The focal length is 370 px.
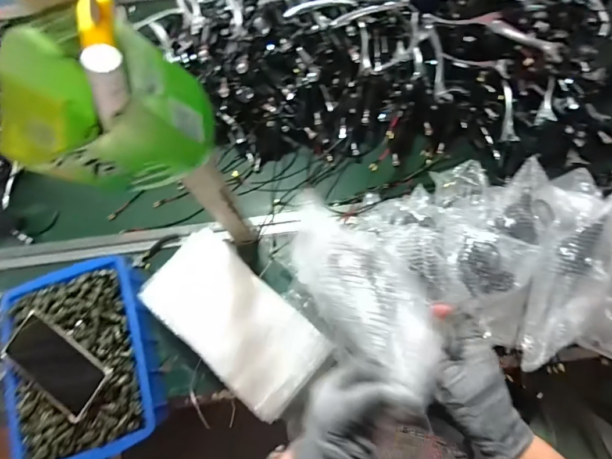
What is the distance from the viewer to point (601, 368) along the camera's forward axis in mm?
885

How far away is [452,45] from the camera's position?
0.708 m

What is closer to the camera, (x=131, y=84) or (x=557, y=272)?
(x=131, y=84)

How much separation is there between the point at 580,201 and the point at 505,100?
275 mm

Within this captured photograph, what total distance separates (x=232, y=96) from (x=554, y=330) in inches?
25.92

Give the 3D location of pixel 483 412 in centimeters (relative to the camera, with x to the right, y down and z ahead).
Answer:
(16.1, 16.6, 33.0)

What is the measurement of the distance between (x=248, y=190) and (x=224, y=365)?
13.70 inches

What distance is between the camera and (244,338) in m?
0.593

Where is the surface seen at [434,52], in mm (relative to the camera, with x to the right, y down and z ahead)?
(245, -338, 694)

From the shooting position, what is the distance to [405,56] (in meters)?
0.716

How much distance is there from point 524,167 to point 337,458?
492 mm

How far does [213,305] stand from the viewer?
607mm

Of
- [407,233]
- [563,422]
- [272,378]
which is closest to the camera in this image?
[407,233]

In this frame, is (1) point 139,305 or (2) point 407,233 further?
(1) point 139,305

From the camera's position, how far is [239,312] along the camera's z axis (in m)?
0.604

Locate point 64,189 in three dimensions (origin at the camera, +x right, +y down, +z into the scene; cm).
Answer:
(-49.4, -8.3, 76.8)

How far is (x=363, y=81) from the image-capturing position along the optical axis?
72.9cm

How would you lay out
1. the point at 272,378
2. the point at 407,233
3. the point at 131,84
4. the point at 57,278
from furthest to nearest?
the point at 57,278, the point at 272,378, the point at 407,233, the point at 131,84

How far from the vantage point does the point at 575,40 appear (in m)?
0.776

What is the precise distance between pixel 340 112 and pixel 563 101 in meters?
0.445

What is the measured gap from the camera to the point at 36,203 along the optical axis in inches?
29.70

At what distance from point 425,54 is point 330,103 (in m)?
0.200

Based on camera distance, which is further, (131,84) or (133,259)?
(133,259)
